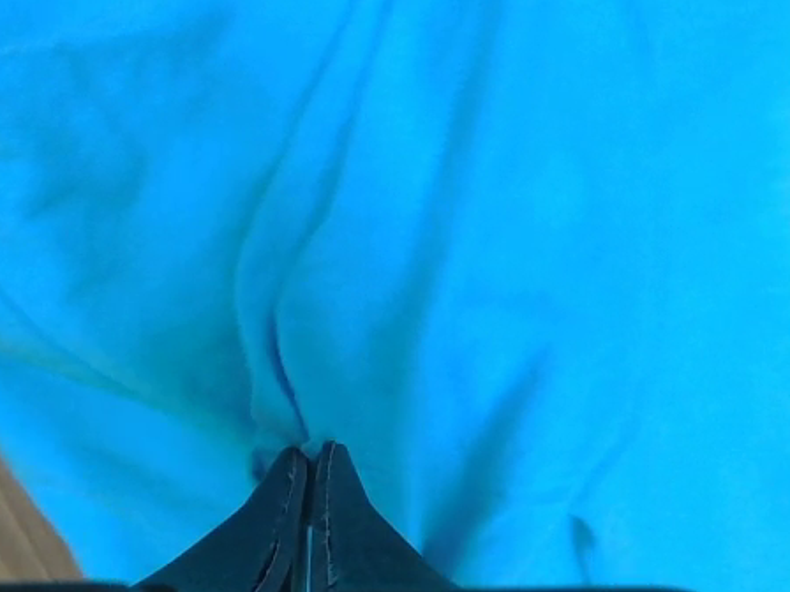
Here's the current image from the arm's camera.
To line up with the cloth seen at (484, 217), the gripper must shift right.
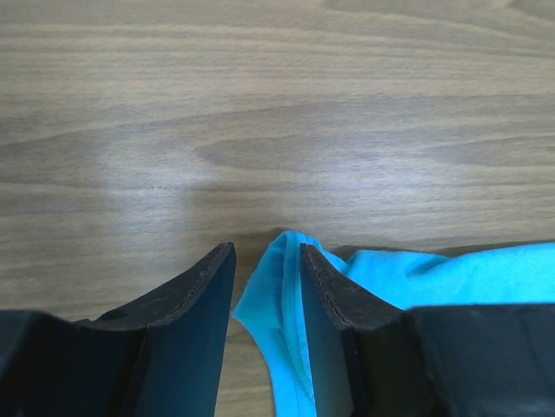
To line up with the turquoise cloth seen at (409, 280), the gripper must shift right.
